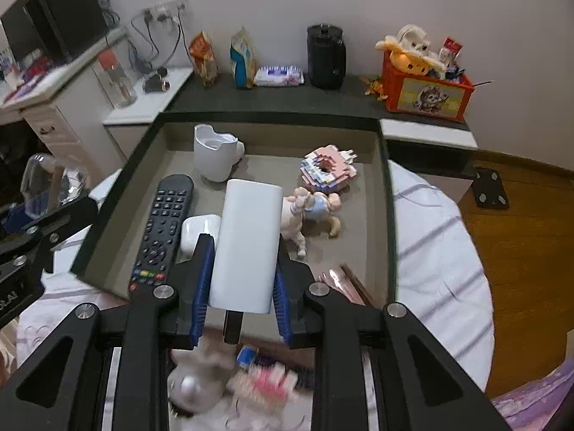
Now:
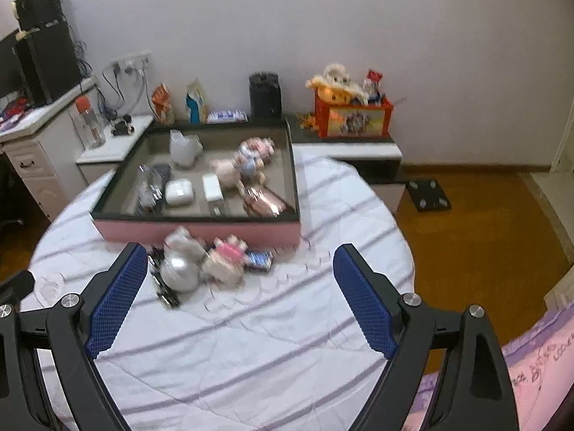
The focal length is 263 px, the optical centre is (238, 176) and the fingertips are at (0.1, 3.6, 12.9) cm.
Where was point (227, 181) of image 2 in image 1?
[282, 234]
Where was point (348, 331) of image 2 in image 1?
out of view
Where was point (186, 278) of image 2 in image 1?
[202, 404]
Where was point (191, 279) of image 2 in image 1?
[209, 403]
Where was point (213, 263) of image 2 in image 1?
[243, 395]
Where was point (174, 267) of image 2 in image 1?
[185, 393]
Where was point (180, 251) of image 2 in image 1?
[195, 368]
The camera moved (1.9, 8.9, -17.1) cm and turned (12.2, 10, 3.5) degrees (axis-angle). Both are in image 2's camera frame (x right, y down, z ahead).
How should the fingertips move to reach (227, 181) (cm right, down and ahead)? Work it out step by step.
Same point in image 1: (282, 234)
Lens distortion: small
Without the rotation = (282, 234) rotated by (-12.2, -10, -3.5) degrees = (242, 294)
Disparity in y = 294 - 181 = 113 px
Pixels from centre = 294 - 176 = 118 px
Depth = (focal length * move down - pixels from centre * move ahead) / disparity = (263 * 8.9 - 118 * (-17.1)) / 113 = (2340.7 - (-2017.8)) / 113 = 4358.5 / 113 = 38.6 cm
Right of the camera = (x - centre x) * depth / focal length = (227 - 238) * 38.6 / 263 = -1.6 cm
Down from the camera = (y - centre y) * depth / focal length = (181 - 176) * 38.6 / 263 = 0.7 cm
Offset = (right, down, depth) - fingertips = (-1.6, 0.7, 38.6) - (0.1, 3.6, 12.9) = (-1.7, -2.9, 25.7) cm
Between the fingers? no
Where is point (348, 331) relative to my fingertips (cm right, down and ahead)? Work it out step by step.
Same point in image 1: out of view, so can't triangulate
Depth by eye ≈ 21.9 cm
Right of the camera ≈ 11.3 cm
Down from the camera ≈ 16.0 cm
Offset = (right, down, depth) - fingertips = (11.3, 16.0, 21.9) - (0.1, 3.6, 12.9) = (11.2, 12.4, 9.0) cm
Between the fingers? no
